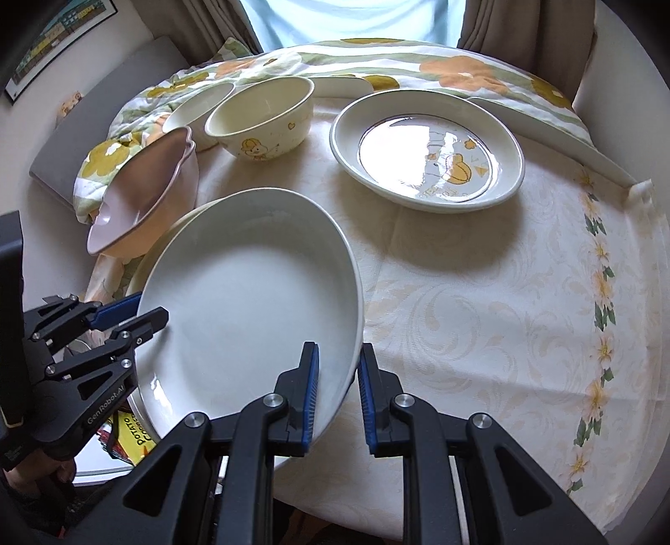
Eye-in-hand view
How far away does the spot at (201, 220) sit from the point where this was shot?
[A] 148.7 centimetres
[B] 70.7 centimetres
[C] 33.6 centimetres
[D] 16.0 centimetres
[D]
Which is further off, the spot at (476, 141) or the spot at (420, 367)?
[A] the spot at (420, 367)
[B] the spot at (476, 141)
[B]
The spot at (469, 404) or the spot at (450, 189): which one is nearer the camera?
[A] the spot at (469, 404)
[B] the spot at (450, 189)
[A]
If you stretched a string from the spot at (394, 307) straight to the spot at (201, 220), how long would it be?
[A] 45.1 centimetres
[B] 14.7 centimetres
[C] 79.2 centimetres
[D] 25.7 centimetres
[B]
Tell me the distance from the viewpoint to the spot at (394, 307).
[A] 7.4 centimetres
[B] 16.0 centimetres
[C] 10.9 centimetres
[B]
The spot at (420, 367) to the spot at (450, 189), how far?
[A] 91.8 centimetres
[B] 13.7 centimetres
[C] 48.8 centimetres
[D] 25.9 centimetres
[B]
